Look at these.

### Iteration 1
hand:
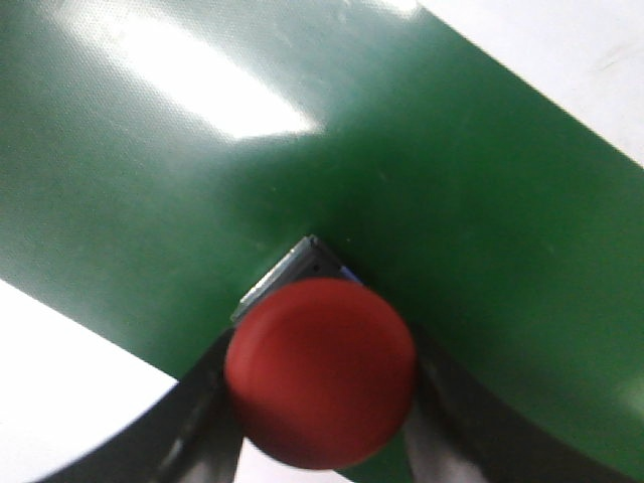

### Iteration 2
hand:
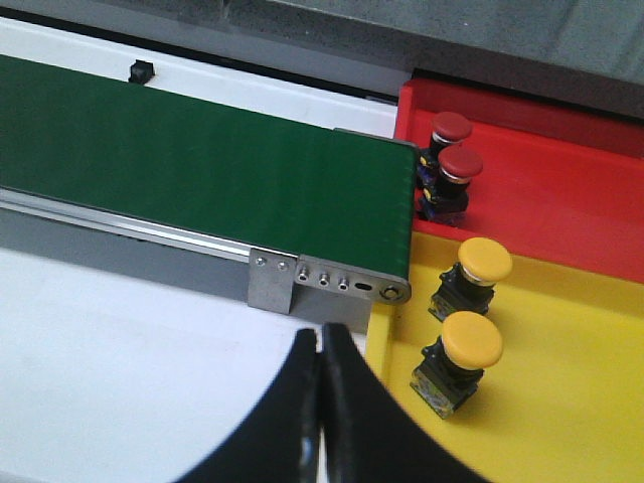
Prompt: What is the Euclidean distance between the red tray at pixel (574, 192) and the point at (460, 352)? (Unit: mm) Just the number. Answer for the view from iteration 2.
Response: 321

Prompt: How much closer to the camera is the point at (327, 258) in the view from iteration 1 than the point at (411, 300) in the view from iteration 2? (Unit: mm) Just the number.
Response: 263

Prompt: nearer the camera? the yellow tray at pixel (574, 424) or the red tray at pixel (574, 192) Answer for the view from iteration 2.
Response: yellow tray

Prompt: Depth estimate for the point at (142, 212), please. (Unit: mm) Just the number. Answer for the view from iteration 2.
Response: 344

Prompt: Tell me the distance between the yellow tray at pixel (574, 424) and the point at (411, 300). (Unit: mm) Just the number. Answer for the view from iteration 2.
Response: 141

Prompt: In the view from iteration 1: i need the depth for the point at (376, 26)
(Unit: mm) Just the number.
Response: 159

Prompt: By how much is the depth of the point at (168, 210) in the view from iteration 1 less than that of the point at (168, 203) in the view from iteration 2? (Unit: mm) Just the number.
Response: 187

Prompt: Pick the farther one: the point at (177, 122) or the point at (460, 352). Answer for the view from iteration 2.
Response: point at (177, 122)

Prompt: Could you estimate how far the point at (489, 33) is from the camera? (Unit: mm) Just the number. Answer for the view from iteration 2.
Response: 554

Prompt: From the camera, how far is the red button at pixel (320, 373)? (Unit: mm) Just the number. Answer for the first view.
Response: 90

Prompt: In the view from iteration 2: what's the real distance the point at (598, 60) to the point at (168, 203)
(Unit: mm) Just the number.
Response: 480

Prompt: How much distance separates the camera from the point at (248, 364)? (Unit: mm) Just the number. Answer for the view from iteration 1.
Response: 91

